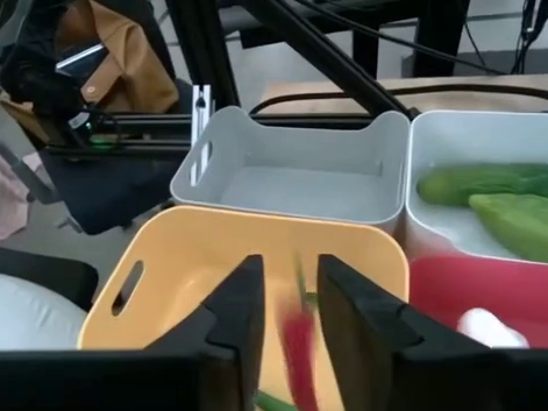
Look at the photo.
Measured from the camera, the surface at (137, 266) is 30 centimetres away.
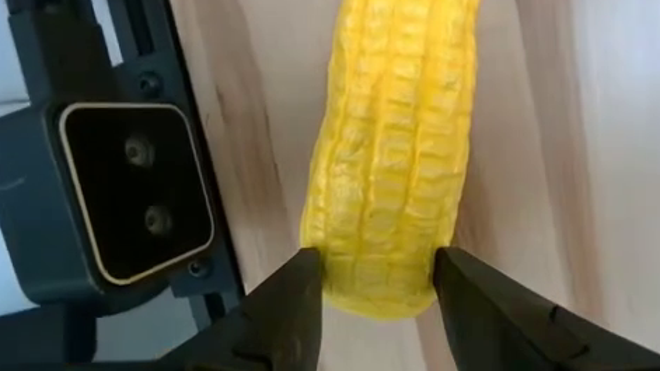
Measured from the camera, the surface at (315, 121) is 13 centimetres away.
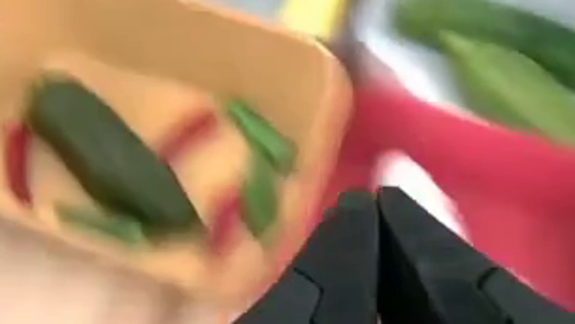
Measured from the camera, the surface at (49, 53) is 38 centimetres away.
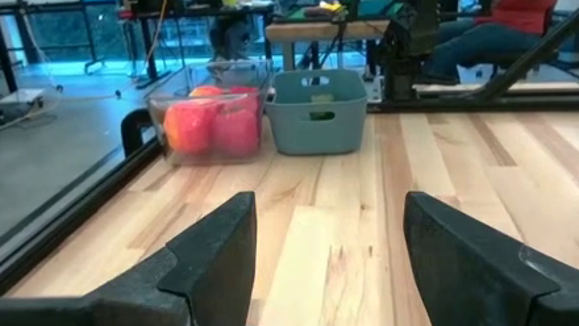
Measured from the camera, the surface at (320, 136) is 57 centimetres away.
